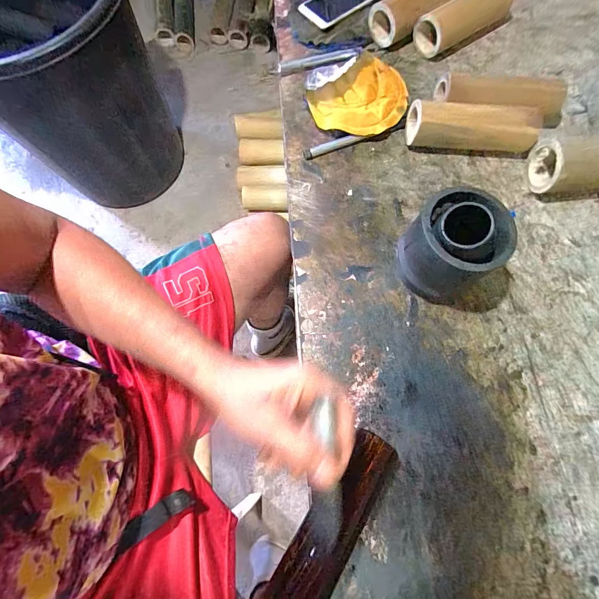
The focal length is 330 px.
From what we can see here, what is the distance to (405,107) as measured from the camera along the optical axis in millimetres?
518

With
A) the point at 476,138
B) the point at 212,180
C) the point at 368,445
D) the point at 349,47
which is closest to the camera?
the point at 368,445

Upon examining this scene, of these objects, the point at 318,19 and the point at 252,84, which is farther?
the point at 252,84

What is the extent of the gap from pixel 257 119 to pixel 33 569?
1.127 metres

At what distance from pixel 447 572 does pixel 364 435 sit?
173mm

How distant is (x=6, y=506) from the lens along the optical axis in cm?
22.6

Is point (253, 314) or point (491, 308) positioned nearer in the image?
point (491, 308)

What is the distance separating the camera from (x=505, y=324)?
433 mm

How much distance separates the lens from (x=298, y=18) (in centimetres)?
57.1

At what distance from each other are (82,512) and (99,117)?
81.5cm

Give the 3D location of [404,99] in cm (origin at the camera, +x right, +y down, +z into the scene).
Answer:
(16.5, -31.2, 51.9)

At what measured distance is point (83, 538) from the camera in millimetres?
286

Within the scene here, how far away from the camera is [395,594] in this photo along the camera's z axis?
0.344m

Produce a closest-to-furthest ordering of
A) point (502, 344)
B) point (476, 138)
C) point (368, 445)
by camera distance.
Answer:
point (368, 445)
point (502, 344)
point (476, 138)

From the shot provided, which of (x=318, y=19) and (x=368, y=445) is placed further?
(x=318, y=19)

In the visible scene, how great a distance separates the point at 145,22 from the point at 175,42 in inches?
6.69

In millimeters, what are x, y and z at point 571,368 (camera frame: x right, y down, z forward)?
(340, 86, 416)

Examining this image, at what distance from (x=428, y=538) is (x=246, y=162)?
38.64 inches

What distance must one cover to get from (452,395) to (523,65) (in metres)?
0.587

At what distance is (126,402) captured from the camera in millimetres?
405

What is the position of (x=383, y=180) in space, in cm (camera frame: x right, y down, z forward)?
(12.4, -17.6, 49.0)

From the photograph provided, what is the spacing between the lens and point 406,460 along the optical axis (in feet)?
1.253

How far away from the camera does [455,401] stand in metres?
0.401
